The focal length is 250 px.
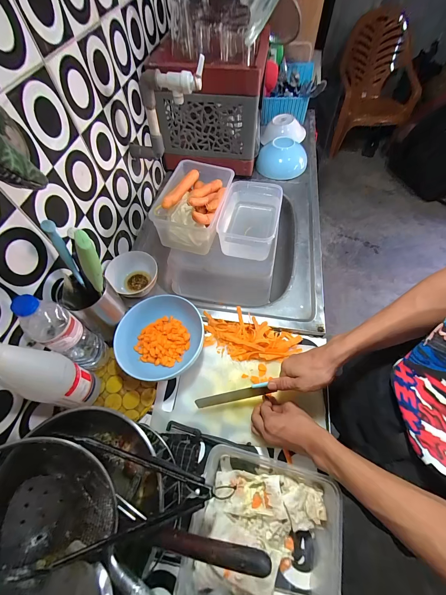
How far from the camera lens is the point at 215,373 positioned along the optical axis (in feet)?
1.662

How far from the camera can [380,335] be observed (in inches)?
13.52

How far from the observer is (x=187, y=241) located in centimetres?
58.4

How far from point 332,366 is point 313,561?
29.2 centimetres

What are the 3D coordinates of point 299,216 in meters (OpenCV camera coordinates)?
(0.226, -0.236, 0.721)

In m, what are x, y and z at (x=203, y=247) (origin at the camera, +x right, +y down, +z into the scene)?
(-0.049, -0.121, 0.602)

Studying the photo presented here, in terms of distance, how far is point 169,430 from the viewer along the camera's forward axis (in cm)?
44.6

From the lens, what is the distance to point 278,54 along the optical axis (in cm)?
81.6

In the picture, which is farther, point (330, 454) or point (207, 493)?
point (330, 454)

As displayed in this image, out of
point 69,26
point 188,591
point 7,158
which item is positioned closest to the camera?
point 7,158

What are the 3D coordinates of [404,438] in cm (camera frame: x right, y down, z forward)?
(23.5, 18.2, 31.8)

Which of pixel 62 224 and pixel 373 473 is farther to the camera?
pixel 62 224

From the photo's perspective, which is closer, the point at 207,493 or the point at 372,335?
the point at 207,493

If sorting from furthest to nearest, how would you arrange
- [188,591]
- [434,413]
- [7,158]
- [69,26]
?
[69,26]
[188,591]
[434,413]
[7,158]

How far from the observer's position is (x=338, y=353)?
0.368 metres

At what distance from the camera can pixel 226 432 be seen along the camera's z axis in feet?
1.488

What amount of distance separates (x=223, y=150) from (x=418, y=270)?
152.7 cm

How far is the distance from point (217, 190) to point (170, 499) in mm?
654

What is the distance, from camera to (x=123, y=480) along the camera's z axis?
1.278 feet

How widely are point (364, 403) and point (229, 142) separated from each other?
0.725 meters

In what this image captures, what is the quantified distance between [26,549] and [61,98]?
0.656 metres

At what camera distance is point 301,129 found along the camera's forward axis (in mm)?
899

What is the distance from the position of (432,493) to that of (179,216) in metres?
0.615
